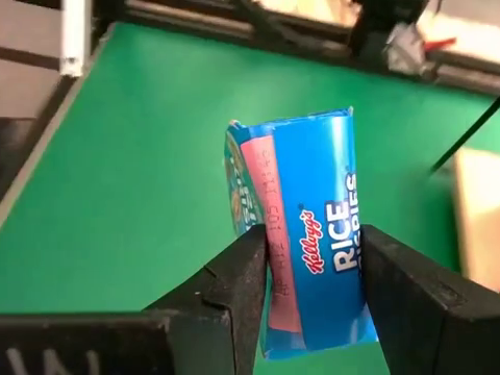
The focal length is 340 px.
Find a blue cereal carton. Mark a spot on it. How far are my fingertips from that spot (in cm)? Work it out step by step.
Where the fingertips would meet: pixel (321, 243), depth ≈ 10.9 cm
Blue cereal carton: pixel (289, 154), depth ≈ 9.2 cm
Forward = object depth − fingertip depth = 9.2 − 10.9 = -1.7 cm
Right of the fingertips ≈ -1.0 cm
Down from the fingertips ≈ -2.7 cm
Total distance = √(forward² + right² + down²) = √((-1.7)² + (-1.0)² + (-2.7)²) = 3.3 cm
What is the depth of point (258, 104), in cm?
43.3
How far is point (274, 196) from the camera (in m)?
0.093
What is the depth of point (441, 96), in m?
0.491
